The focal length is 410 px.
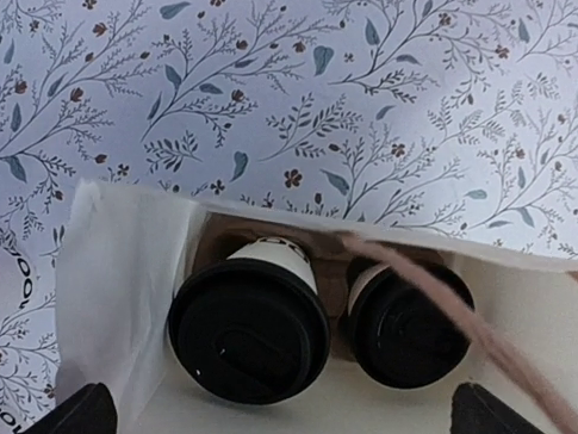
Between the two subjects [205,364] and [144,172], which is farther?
[144,172]

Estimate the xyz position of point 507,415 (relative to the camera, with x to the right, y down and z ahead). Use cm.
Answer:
(4.8, 4.3, 7.3)

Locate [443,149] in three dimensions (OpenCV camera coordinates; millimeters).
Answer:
(153, -66, 377)

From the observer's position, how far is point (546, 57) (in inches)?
15.33

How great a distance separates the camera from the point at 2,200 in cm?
34.9

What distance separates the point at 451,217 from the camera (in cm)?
37.5

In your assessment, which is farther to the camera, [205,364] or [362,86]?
[362,86]

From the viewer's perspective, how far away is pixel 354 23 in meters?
0.375

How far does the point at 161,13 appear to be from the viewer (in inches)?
14.33

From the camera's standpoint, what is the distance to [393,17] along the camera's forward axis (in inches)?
14.90

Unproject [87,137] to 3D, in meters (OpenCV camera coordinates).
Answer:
(-0.196, -0.076, 0.356)

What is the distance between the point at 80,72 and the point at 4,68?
104mm

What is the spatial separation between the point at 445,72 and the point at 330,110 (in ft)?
0.432

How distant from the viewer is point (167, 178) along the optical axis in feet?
1.180

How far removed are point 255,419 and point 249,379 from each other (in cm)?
3.0

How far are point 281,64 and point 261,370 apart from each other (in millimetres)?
280

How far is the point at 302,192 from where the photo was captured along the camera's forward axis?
0.367 metres

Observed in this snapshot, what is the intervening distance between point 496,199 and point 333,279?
0.194 m

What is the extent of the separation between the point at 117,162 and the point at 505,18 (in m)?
0.453

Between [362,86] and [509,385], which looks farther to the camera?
[362,86]

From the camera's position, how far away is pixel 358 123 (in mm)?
372
